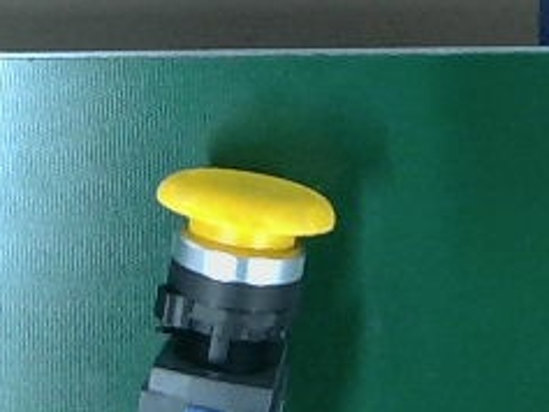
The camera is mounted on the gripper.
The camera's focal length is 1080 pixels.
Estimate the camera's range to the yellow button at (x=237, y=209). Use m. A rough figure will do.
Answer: 0.23m
